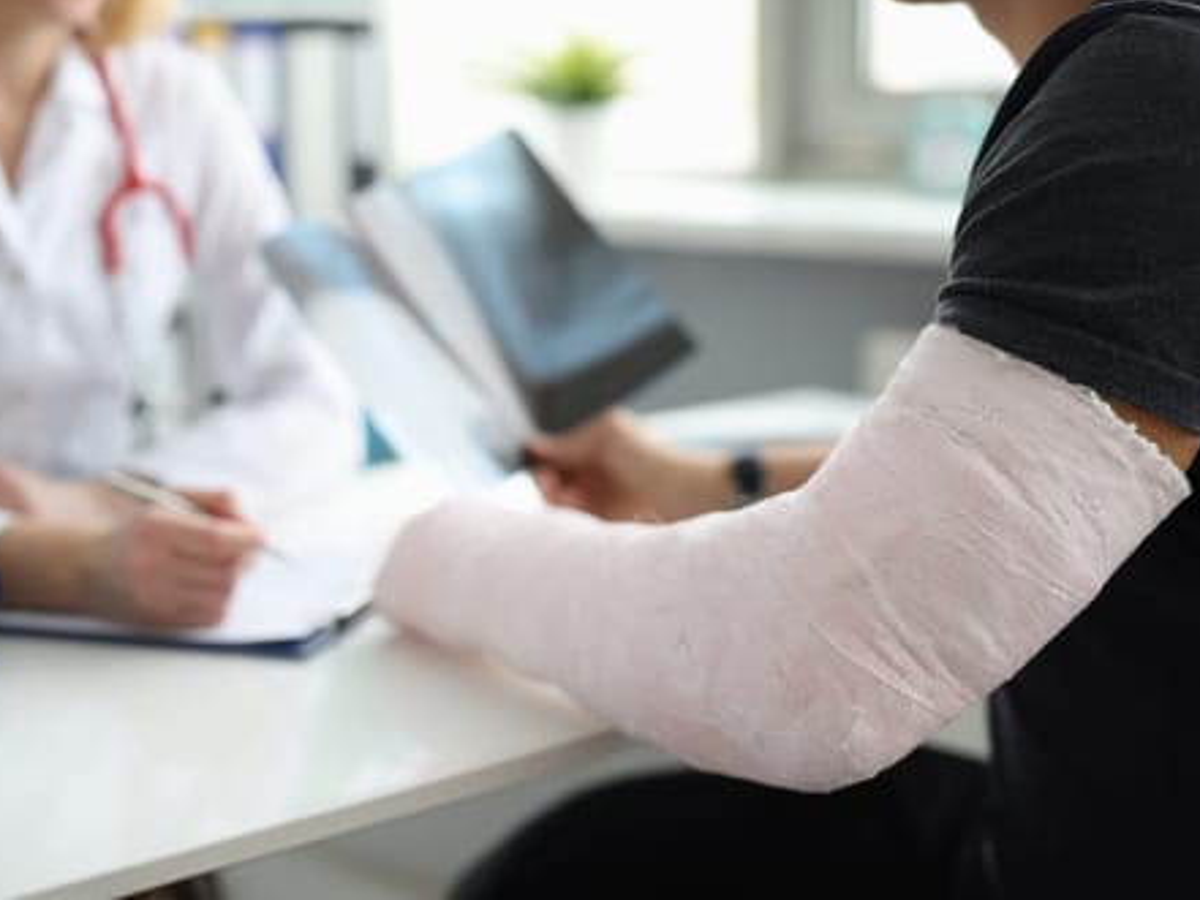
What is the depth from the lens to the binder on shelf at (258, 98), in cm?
267.0
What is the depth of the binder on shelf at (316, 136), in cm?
269.3
